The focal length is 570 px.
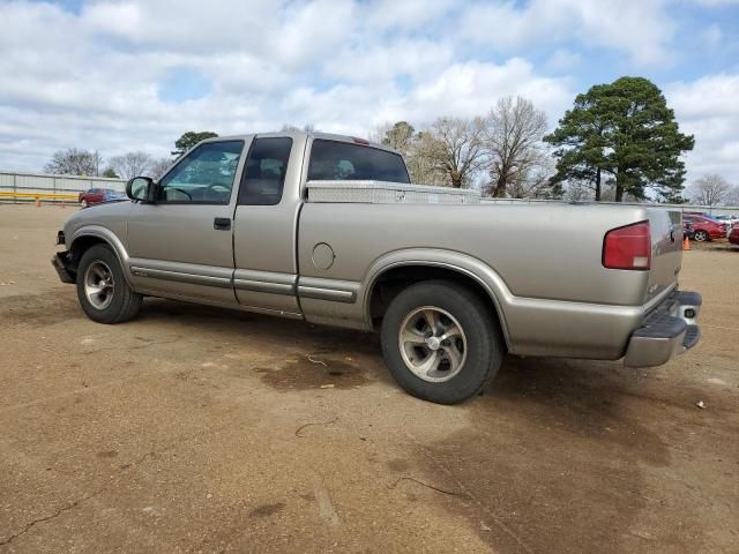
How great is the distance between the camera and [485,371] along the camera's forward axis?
3.56 metres

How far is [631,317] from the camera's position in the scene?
3.12m

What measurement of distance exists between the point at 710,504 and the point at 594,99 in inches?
2213

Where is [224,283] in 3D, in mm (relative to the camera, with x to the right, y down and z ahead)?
(-1200, 53, 4691)

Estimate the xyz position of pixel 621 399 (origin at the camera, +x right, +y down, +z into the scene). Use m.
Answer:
(1.85, 0.90, 4.14)

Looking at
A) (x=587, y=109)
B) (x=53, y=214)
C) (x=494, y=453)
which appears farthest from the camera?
(x=587, y=109)

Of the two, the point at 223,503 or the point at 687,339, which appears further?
the point at 687,339

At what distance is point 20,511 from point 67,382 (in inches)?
67.4

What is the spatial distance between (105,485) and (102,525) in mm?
347

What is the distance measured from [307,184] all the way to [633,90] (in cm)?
5398

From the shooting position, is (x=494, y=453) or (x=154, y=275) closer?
(x=494, y=453)

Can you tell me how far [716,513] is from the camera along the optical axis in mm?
2617

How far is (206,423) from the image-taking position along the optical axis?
3414 mm

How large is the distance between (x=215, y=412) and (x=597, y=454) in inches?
90.5

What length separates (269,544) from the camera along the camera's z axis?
2.29 metres

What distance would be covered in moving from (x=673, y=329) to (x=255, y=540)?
2542 mm

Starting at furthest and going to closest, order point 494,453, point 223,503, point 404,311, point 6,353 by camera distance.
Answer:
point 6,353 > point 404,311 > point 494,453 > point 223,503

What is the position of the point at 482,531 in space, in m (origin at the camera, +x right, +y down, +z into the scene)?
(0.48, 1.09, 2.43)

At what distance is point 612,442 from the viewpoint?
3381 millimetres

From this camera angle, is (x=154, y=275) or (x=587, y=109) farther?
(x=587, y=109)

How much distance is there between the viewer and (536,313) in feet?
11.0

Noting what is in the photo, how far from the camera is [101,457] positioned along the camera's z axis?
2957 mm

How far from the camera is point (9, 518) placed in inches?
94.2
